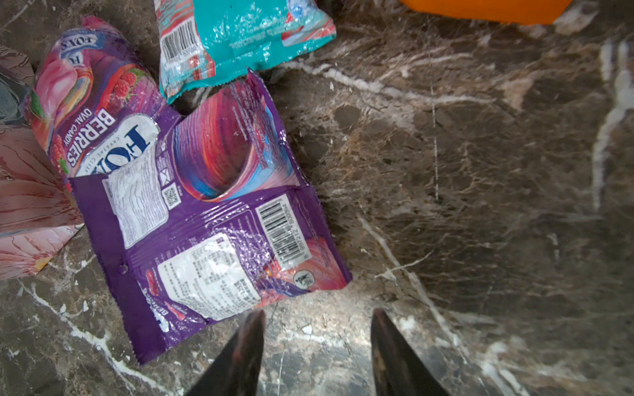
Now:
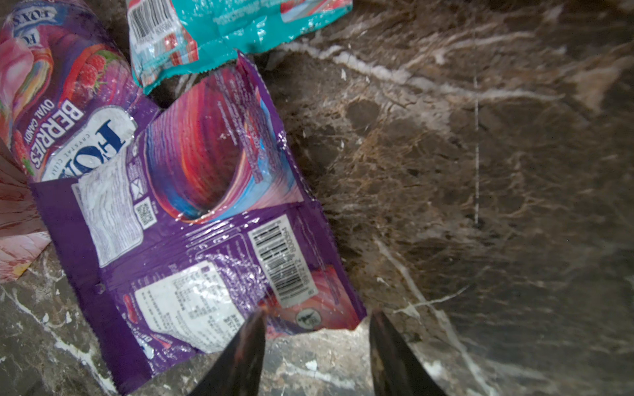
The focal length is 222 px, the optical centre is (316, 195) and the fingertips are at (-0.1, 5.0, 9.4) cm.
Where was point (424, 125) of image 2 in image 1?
[395, 124]
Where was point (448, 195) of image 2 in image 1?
[415, 178]
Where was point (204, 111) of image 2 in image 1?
[222, 114]
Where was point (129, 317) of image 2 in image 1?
[150, 290]
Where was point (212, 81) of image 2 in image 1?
[228, 91]
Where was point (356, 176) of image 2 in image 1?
[342, 166]
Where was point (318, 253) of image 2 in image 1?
[311, 226]
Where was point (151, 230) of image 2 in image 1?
[175, 209]
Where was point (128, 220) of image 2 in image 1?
[156, 202]
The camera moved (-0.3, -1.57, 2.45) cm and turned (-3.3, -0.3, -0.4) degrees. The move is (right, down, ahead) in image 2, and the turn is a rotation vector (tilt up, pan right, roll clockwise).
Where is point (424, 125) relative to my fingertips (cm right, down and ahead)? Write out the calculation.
Match in image 1: (395, 124)
Lens distortion: small
With the camera's turn undone = (395, 124) rotated by (3.3, 0.3, 0.4) degrees = (398, 110)
Parallax in x = 398 - 424 = -26 px
Pixels from centre = 398 - 316 = 82 px
Depth = (focal length × move right - pixels from centre × move ahead) / parallax = (222 × (-0.3) - 82 × 2.45) / (-26) = (-66.6 - 200.9) / (-26) = -267.5 / (-26) = 10.3 cm
Right of the camera = (x - centre x) × depth / focal length = (424 - 316) × 10.3 / 222 = 5.0 cm
Down from the camera = (y - centre y) × depth / focal length = (125 - 195) × 10.3 / 222 = -3.2 cm
Offset = (right, down, depth) - fingertips = (5.0, -3.2, 10.3) - (-0.1, 5.0, 9.4) = (5.1, -8.2, 0.9) cm
Would closing now pinch that exact spot? no
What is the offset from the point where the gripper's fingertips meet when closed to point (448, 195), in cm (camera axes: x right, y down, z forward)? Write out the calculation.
Match in image 1: (415, 178)
Lens distortion: small
With the camera's turn undone = (415, 178) rotated by (3.3, 0.3, 0.4) degrees = (417, 166)
Parallax in x = 417 - 448 = -31 px
Pixels from centre = 417 - 316 = 101 px
Depth = (focal length × move right - pixels from centre × move ahead) / parallax = (222 × (-0.3) - 101 × 2.45) / (-31) = (-66.6 - 247.45) / (-31) = -314.05 / (-31) = 10.1 cm
Right of the camera = (x - centre x) × depth / focal length = (448 - 316) × 10.1 / 222 = 6.0 cm
Down from the camera = (y - centre y) × depth / focal length = (195 - 195) × 10.1 / 222 = 0.0 cm
Offset = (right, down, depth) - fingertips = (6.0, 0.0, 10.1) - (-0.1, 5.0, 9.4) = (6.1, -5.0, 0.7) cm
Would closing now pinch that exact spot? no
